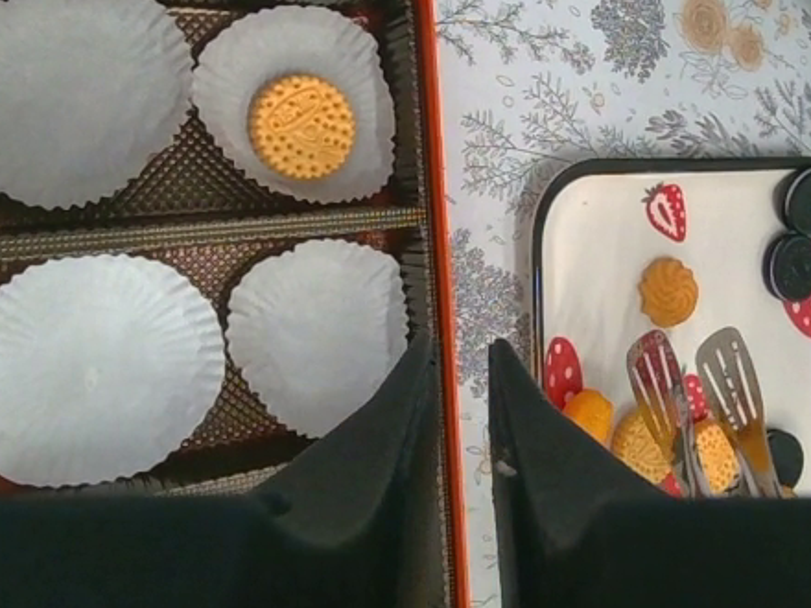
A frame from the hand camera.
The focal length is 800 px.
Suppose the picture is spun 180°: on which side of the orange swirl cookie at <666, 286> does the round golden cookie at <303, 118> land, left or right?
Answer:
right
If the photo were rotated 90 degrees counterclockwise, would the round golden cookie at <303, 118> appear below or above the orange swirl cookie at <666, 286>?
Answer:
below
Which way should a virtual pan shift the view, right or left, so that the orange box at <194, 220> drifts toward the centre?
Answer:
left
